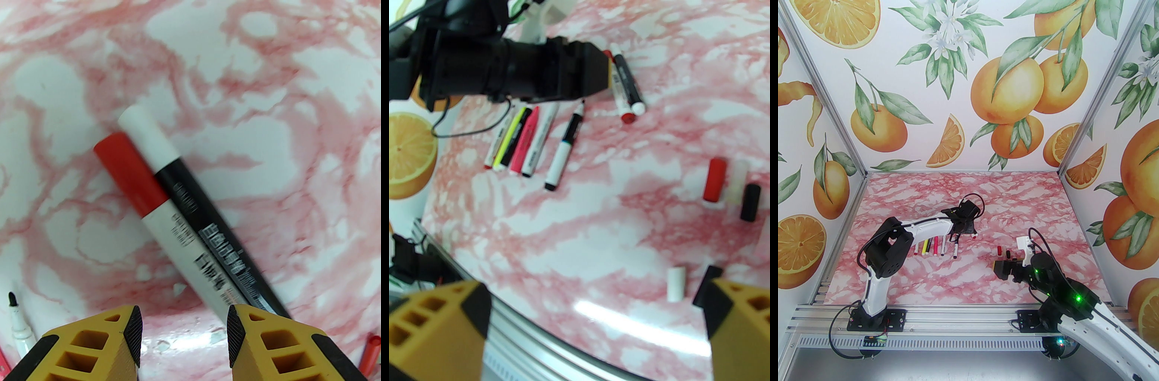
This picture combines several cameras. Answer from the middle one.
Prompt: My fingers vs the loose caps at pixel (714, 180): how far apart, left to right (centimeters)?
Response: 10.1 right

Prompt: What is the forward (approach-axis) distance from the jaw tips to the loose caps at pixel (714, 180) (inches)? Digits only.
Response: 4.8

